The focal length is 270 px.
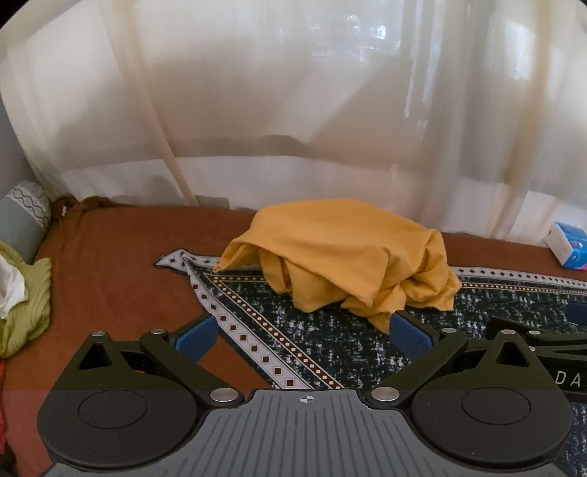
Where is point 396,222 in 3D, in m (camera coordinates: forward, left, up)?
(0.360, -0.129, 0.035)

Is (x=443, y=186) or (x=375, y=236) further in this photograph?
(x=443, y=186)

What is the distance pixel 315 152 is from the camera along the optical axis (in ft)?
1.300

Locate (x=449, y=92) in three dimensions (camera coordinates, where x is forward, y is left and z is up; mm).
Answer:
(286, -200, 212)

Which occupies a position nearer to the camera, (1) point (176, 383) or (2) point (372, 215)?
(1) point (176, 383)

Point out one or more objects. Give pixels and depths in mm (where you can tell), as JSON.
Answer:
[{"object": "green garment", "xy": [25, 304]}, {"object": "patterned rug", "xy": [330, 344], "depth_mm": 305}, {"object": "white cloth", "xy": [9, 289]}, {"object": "tissue pack", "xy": [570, 250]}, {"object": "crumpled yellow garment", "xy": [341, 257], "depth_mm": 309}]

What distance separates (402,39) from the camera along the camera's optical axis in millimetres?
247

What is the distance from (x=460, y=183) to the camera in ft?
1.293

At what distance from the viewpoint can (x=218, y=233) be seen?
1.512ft

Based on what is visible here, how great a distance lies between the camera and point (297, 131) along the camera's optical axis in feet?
1.219

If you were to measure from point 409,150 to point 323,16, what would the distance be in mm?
230

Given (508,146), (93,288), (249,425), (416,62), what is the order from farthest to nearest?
(93,288)
(508,146)
(416,62)
(249,425)

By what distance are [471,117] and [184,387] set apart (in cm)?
43.4

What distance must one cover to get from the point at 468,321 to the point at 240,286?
1.038ft

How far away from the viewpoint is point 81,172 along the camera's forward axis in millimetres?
459

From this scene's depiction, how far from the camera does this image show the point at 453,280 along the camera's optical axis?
327 millimetres

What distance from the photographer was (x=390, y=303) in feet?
0.994

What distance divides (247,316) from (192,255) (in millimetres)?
148
